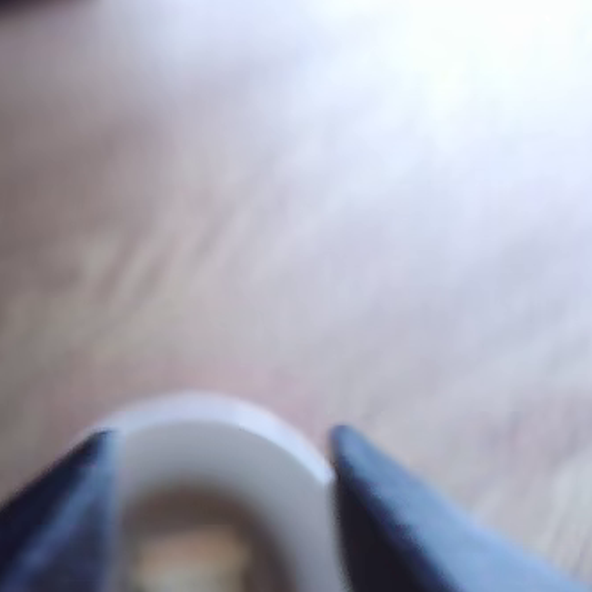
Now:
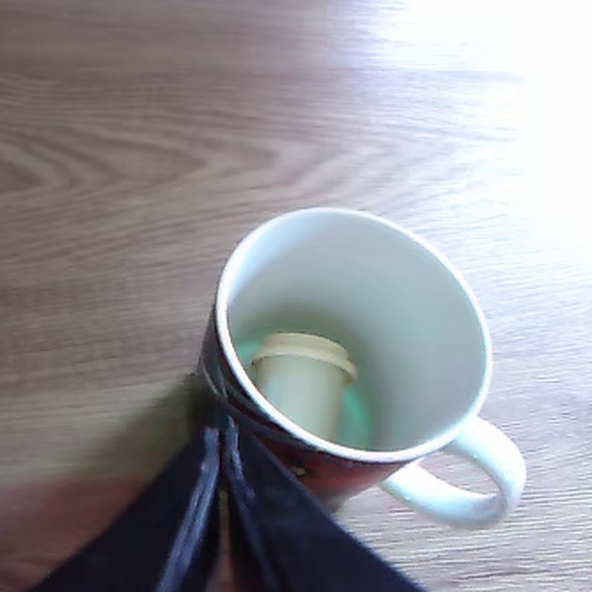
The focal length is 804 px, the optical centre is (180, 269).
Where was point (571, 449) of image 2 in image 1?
[506, 493]
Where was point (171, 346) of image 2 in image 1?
hidden
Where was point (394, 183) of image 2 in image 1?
[222, 246]
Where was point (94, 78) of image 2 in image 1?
out of view
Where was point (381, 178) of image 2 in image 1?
[206, 246]
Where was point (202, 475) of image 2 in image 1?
on the gripper
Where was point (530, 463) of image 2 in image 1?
hidden
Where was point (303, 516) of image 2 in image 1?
on the gripper
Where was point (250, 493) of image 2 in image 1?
on the gripper
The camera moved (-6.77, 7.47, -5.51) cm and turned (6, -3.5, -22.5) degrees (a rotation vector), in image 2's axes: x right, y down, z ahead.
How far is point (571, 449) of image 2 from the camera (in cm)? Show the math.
Same point in image 1: (506, 493)
Lens distortion: small
With the camera's turn undone = (506, 493) rotated by (-6, 3.5, 22.5) degrees = (443, 719)
Disparity in y = 719 - 449 = 270 px
Pixels from centre = 719 - 269 = 450 px
Depth = (focal length * move down - pixels from centre * move ahead) / disparity = (804 * 7.47 - 450 * (-5.51)) / 270 = (6005.88 - (-2479.5)) / 270 = 8485.38 / 270 = 31.4 cm
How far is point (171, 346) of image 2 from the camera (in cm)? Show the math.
Same point in image 1: hidden, so can't triangulate
Estimated depth ~ 30.9 cm
